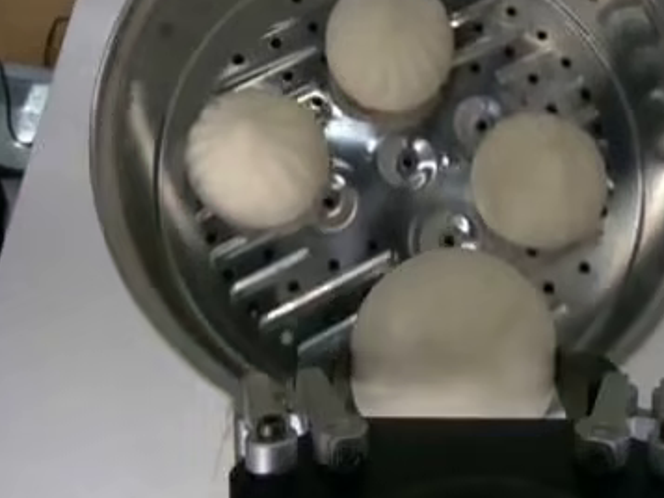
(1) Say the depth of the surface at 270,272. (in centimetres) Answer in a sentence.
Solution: The depth of the surface at 270,272 is 35.2 cm.
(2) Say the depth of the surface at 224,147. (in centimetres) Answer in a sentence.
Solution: The depth of the surface at 224,147 is 31.5 cm.
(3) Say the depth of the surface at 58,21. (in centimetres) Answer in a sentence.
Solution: The depth of the surface at 58,21 is 140.9 cm.
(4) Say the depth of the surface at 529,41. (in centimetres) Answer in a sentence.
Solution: The depth of the surface at 529,41 is 35.8 cm.
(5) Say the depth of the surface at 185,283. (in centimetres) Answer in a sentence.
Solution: The depth of the surface at 185,283 is 34.0 cm.
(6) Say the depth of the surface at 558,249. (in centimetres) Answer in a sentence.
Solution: The depth of the surface at 558,249 is 33.6 cm.
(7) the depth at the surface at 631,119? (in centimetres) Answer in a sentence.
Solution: Seen from the camera, the surface at 631,119 lies at a depth of 33.7 cm.
